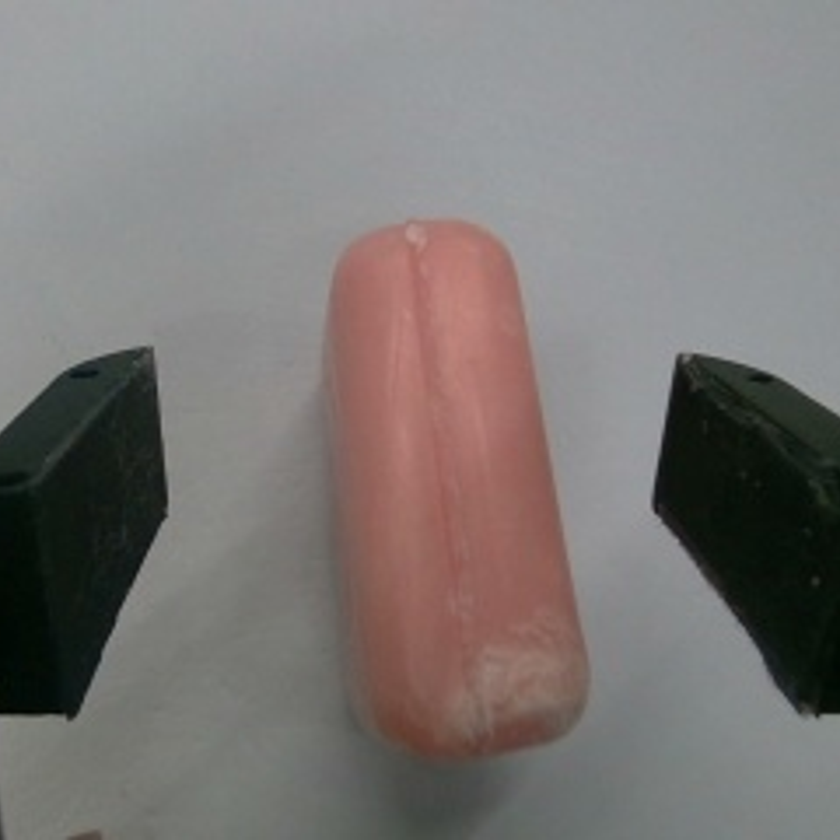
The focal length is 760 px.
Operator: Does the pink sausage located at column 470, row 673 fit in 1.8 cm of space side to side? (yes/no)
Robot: No.
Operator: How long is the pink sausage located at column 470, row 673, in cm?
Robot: Around 7.5 cm, longest side.
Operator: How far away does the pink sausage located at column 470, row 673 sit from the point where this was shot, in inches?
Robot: Maybe 3.7 in.
